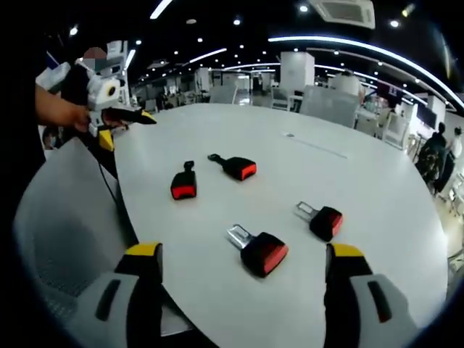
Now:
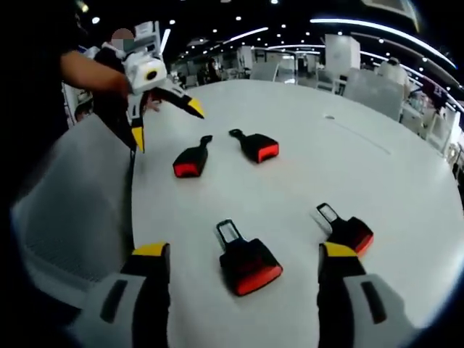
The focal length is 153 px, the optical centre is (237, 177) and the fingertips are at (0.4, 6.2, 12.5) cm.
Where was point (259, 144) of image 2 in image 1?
[239, 165]
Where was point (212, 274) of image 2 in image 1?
[234, 267]
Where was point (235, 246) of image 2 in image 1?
[248, 241]
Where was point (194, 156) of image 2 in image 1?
[189, 180]
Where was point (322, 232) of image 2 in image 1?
[304, 221]
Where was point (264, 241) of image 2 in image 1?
[269, 232]
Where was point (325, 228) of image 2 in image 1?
[305, 218]
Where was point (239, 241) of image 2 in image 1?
[249, 237]
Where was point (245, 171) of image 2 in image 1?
[232, 188]
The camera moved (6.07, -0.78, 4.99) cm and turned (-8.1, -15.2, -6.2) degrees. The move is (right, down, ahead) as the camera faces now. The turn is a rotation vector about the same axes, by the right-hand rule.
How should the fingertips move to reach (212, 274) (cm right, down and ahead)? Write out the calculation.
Match in image 1: (234, 267)
Lens distortion: large, but it mostly cancels out here
With the camera's turn undone = (234, 267) rotated by (8.1, 15.2, 6.2) degrees = (266, 243)
Disparity in x = 266 - 212 = 54 px
Pixels from centre = 266 - 237 = 29 px
Depth = (focal length * move right - pixels from centre * move ahead) / disparity = (153 * 6.07 - 29 * 4.99) / 54 = (928.71 - 144.71) / 54 = 784 / 54 = 14.5 cm
Right of the camera: about -2.8 cm
Down from the camera: about 10.9 cm
Offset = (right, down, depth) - fingertips = (-2.8, 10.9, 14.5) - (0.4, 6.2, 12.5) = (-3.2, 4.7, 2.0) cm
Between the fingers? no
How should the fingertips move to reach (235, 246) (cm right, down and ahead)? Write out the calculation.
Match in image 1: (248, 241)
Lens distortion: small
With the camera's turn undone = (248, 241) rotated by (8.1, 15.2, 6.2) degrees = (283, 222)
Disparity in x = 283 - 235 = 48 px
Pixels from centre = 283 - 237 = 46 px
Depth = (focal length * move right - pixels from centre * move ahead) / disparity = (153 * 6.07 - 46 * 4.99) / 48 = (928.71 - 229.54) / 48 = 699.17 / 48 = 14.6 cm
Right of the camera: about -0.2 cm
Down from the camera: about 7.1 cm
Offset = (right, down, depth) - fingertips = (-0.2, 7.1, 14.6) - (0.4, 6.2, 12.5) = (-0.6, 0.9, 2.1) cm
Between the fingers? no
